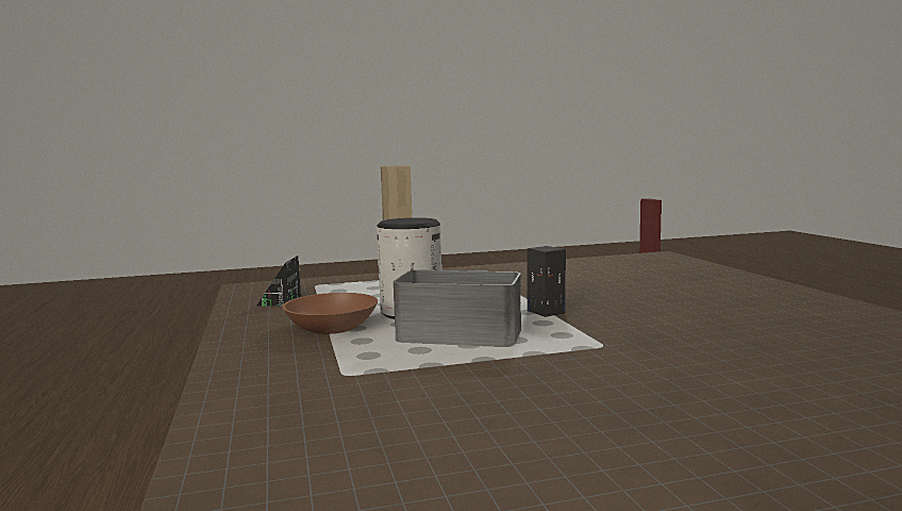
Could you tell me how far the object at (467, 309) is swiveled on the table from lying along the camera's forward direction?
77°
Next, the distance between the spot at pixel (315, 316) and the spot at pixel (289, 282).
18.3 cm
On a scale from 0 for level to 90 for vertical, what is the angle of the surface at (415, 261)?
90°
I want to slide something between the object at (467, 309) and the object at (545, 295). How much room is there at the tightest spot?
5.5 cm
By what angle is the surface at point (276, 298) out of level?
90°
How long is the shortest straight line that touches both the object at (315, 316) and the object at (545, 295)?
17.5 cm
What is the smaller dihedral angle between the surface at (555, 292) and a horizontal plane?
90°
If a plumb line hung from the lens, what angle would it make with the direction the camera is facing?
80°
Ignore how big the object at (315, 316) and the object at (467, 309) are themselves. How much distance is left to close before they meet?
3.2 cm
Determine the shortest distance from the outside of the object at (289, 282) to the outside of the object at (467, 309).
19.3 cm
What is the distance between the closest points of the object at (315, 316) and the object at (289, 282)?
7.9 cm
